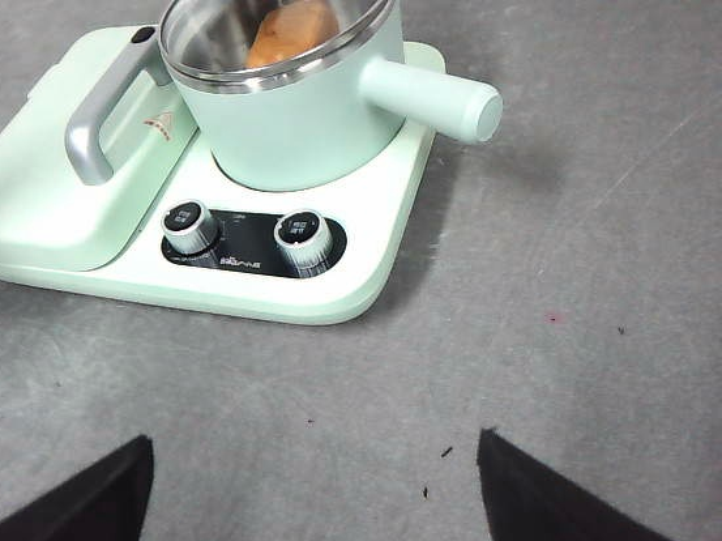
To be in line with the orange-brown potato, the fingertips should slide 0.8 cm left.
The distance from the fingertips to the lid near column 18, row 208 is 38.2 cm.
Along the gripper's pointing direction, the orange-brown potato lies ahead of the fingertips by 30.1 cm.
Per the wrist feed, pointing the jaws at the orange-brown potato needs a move up.
